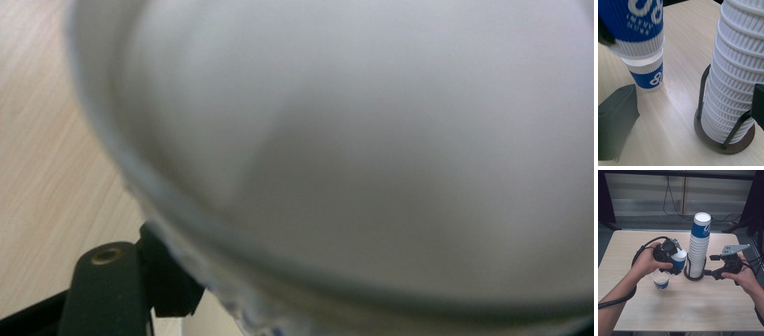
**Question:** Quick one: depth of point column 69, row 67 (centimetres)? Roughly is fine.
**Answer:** Around 30 cm

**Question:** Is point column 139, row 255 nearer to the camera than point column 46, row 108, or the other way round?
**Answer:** Point column 139, row 255

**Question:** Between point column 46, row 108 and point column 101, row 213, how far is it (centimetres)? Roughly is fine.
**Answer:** Around 12 cm

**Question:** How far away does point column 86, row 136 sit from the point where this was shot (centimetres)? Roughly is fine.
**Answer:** Around 29 cm

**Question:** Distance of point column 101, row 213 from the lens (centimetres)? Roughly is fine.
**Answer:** Around 27 cm

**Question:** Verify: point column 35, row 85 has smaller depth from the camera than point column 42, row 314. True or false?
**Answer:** False

